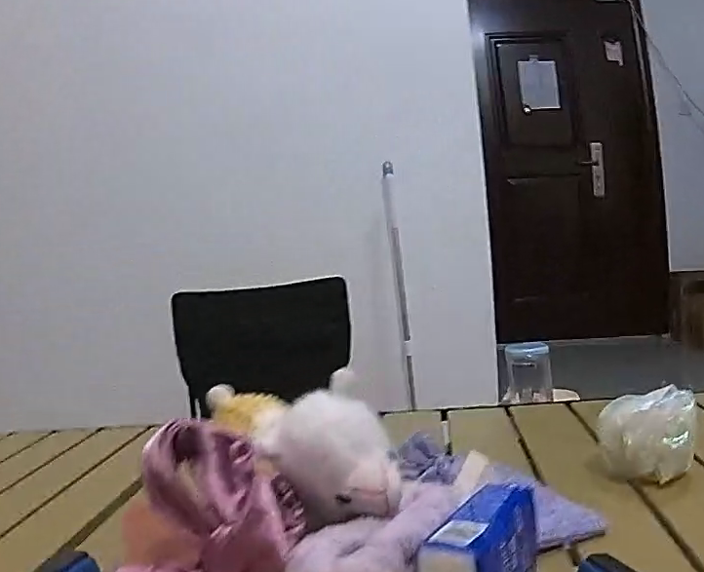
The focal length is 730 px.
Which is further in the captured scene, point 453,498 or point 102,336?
point 102,336

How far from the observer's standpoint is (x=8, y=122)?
6.501ft

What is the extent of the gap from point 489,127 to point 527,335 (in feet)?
4.032

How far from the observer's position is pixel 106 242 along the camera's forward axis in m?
1.968

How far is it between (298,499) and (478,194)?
5.307 ft

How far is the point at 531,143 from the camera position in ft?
13.366

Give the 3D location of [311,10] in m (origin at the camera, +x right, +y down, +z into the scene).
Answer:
(-0.106, -0.756, 1.874)

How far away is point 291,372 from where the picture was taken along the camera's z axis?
4.669 feet

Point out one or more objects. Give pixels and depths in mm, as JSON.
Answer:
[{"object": "white plush toy", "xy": [338, 454], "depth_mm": 299}]

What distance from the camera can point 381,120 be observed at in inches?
73.64

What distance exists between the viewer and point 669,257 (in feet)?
13.153

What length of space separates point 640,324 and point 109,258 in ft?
10.395

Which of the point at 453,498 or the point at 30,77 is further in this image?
the point at 30,77

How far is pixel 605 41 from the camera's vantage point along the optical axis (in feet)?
13.068

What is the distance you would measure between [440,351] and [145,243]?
85.5 centimetres

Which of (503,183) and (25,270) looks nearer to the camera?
(25,270)

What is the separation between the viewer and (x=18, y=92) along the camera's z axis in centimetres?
197.3

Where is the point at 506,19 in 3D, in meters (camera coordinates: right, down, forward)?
(0.909, -1.606, 4.058)
